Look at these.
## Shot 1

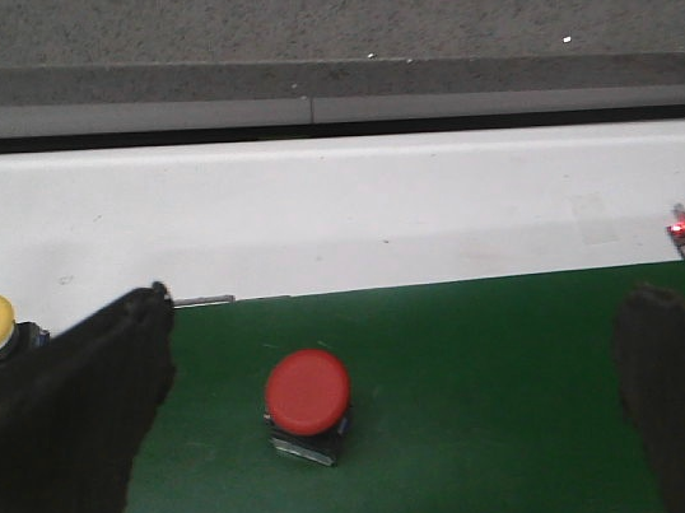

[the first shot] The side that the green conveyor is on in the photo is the right.
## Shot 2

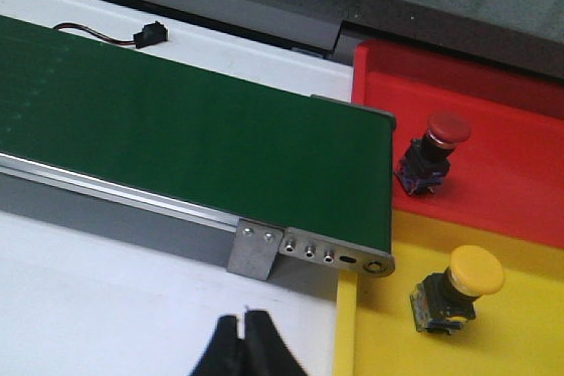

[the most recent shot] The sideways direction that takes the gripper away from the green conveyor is right.
